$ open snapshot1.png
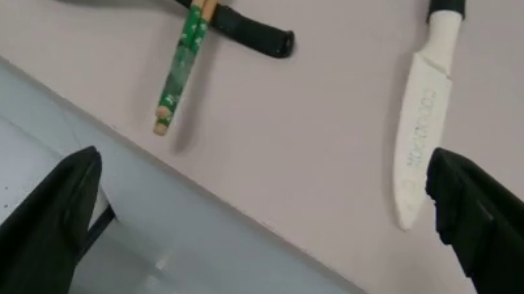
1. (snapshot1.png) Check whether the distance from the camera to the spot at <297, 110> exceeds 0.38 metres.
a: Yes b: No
b
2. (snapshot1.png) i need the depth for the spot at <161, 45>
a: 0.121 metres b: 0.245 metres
b
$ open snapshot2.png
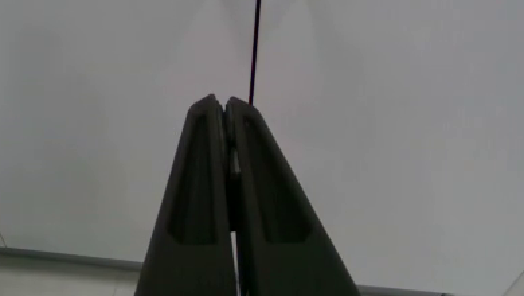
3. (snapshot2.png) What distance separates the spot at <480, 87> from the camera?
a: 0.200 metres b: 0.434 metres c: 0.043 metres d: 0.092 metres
b
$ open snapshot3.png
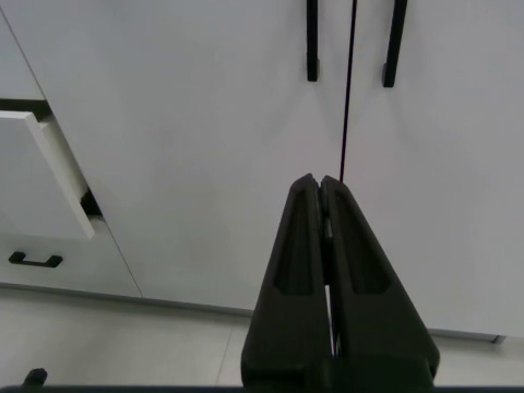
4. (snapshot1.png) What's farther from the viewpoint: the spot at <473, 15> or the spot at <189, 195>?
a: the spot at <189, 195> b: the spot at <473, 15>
b
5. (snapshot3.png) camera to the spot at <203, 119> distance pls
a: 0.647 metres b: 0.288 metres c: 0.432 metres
c
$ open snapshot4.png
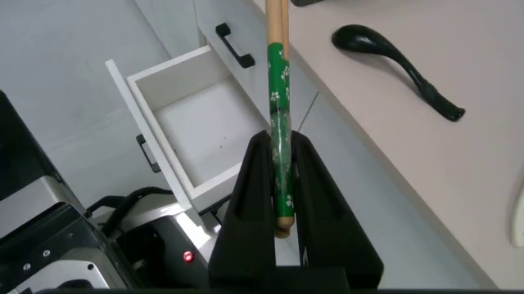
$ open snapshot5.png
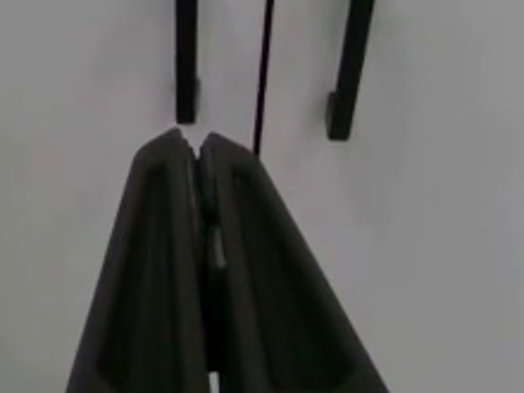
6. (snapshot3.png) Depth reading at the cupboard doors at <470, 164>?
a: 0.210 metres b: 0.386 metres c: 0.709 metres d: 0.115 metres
b
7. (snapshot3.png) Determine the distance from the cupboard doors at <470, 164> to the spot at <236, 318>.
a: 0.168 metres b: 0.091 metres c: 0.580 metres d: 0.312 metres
c
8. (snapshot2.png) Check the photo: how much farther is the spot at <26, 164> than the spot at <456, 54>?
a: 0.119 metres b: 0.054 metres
a
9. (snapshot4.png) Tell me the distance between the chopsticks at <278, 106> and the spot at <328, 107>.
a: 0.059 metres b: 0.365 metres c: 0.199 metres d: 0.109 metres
c
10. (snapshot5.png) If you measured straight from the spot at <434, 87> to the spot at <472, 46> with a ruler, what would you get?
0.026 metres
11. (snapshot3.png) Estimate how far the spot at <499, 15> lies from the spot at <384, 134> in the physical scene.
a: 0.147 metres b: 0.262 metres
a
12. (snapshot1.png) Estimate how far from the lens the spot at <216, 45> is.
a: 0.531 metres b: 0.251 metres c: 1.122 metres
b
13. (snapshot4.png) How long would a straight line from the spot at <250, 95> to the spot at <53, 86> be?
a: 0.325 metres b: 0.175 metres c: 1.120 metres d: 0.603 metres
c
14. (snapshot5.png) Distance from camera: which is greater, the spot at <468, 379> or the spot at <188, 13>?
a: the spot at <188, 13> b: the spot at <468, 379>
b
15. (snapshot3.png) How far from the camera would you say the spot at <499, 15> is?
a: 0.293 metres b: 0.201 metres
a
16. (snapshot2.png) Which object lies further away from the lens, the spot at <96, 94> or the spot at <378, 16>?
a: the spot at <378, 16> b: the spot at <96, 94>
b
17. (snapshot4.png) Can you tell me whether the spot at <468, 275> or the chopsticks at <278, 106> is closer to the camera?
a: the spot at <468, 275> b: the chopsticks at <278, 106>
b
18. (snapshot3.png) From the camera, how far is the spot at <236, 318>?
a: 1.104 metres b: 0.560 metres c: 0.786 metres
c
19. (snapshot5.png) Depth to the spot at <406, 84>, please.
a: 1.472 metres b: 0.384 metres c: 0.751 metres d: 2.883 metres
b
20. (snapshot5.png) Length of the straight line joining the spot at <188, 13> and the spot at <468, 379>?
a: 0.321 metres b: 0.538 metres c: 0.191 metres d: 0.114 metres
a
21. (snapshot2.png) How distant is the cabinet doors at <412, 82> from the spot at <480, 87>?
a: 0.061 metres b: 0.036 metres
a
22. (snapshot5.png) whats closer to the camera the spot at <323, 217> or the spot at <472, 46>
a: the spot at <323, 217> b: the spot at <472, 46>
b
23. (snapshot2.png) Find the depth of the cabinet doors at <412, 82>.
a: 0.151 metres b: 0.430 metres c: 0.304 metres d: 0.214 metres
b
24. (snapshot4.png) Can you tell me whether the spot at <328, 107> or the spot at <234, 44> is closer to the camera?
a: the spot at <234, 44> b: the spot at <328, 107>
b
